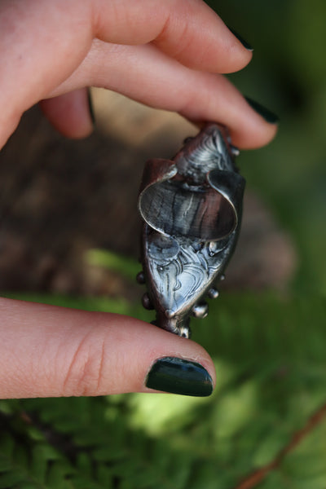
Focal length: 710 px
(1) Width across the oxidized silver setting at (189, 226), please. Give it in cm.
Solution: 2.3
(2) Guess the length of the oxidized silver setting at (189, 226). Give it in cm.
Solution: 4.9
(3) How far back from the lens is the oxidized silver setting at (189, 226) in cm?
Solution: 16.8
